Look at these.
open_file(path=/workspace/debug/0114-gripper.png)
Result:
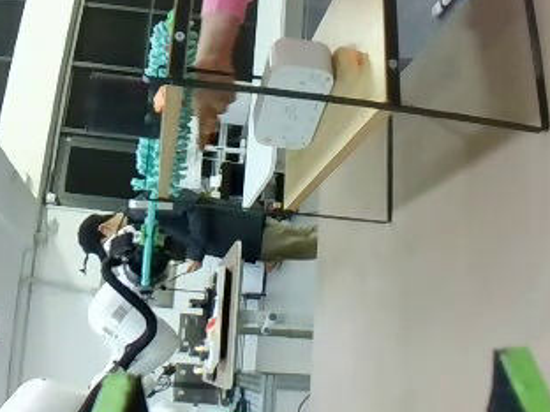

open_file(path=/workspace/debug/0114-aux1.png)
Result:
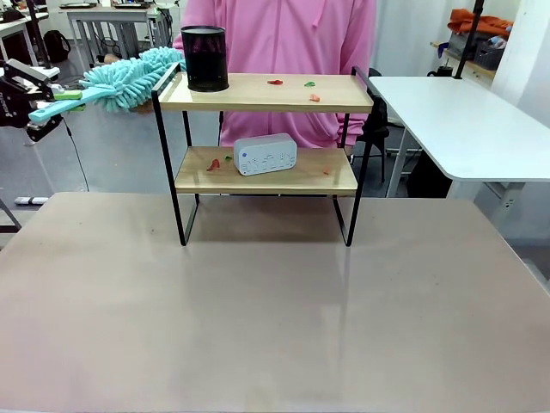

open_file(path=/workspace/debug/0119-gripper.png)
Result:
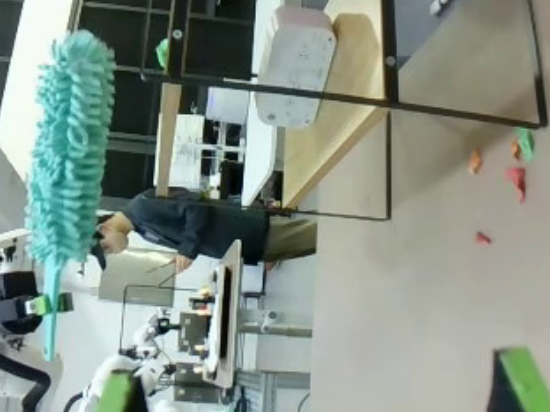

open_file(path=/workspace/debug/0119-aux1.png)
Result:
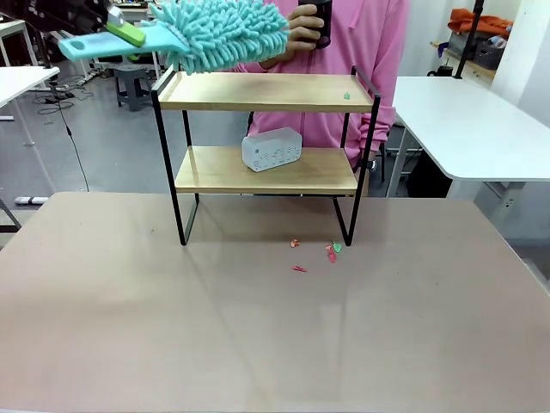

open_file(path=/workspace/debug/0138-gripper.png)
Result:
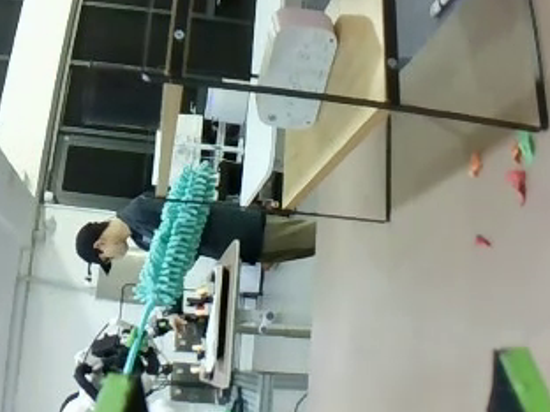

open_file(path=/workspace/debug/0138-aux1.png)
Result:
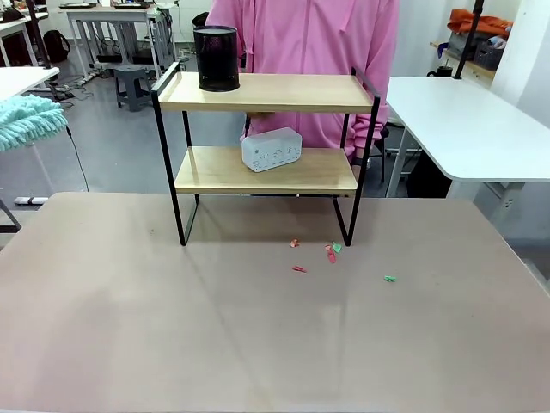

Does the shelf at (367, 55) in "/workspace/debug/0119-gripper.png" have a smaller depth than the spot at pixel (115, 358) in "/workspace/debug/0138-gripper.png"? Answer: Yes.
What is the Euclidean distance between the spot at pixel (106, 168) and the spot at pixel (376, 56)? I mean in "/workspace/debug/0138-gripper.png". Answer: Roughly 4.80 m.
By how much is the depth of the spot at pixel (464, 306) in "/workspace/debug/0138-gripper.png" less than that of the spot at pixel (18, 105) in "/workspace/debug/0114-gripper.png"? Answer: 4.31 m.
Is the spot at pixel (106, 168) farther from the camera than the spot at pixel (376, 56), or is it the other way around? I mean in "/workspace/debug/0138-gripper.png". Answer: The spot at pixel (106, 168).
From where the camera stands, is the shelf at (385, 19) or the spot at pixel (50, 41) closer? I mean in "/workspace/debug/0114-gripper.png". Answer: The shelf at (385, 19).
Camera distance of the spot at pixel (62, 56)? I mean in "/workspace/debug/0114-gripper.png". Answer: Roughly 5.02 m.
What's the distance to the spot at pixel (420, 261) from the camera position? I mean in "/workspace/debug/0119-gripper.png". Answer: Roughly 0.76 m.
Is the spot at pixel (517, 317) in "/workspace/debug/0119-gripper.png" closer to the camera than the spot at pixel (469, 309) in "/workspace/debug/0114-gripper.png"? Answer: Yes.
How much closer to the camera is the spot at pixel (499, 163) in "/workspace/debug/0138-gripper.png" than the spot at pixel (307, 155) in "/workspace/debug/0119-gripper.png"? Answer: 0.11 m.
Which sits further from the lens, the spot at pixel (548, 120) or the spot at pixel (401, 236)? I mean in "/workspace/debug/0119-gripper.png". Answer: The spot at pixel (401, 236).
